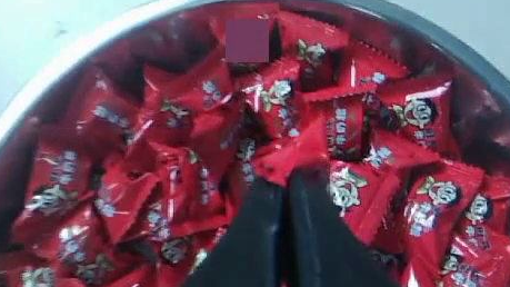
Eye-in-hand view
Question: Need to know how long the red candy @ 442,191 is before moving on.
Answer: 4.1 cm

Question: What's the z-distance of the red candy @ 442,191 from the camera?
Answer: 21.3 cm

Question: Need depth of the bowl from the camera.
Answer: 21.2 cm

